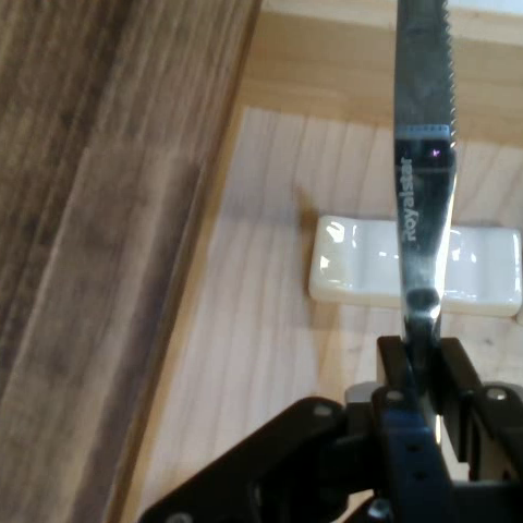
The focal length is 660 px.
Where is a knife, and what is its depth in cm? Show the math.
Location: (424, 98)
Opposite edges: (397, 199), (452, 199)
Apparent size = 452 - 397 = 55 px
Physical size ≈ 1.4 cm
Distance = focal length * physical size / apparent size = 660 * 1.4 / 55 = 16.8 cm
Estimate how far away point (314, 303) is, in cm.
35.1
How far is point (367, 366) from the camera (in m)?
0.34
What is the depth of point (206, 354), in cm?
34.7
